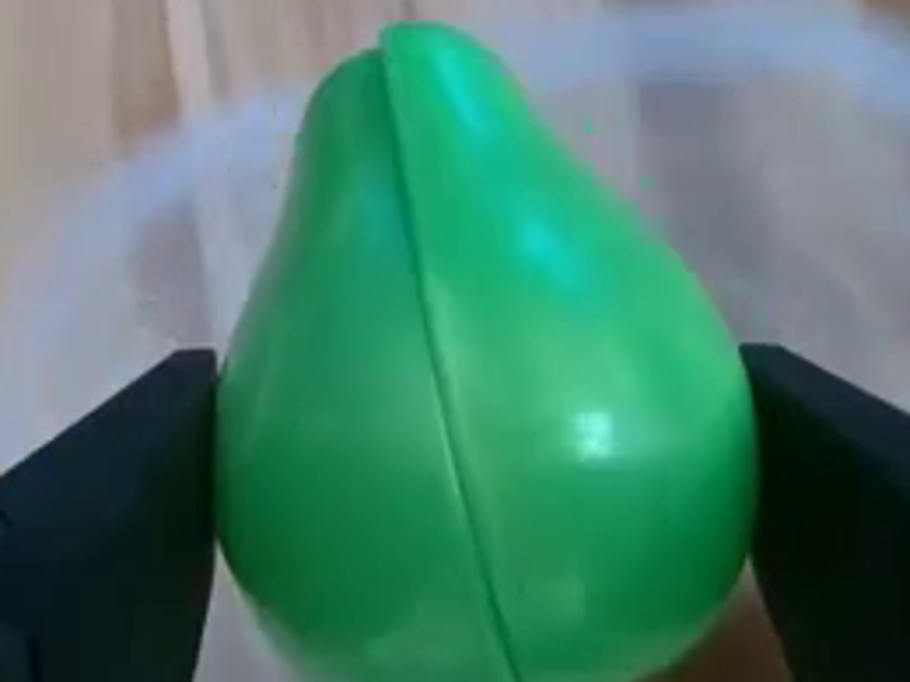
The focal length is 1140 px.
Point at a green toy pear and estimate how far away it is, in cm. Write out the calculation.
Location: (488, 445)
Endpoints: (278, 236), (670, 660)
Size in pixels = √((670 − 278)² + (660 − 236)²) = 577 px
Actual size ≈ 4.6 cm
Depth = focal length × actual size ÷ size in pixels = 1140 × 4.6 ÷ 577 = 9.1 cm
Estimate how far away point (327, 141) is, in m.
0.101
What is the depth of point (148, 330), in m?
0.221
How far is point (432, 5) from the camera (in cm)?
22.3
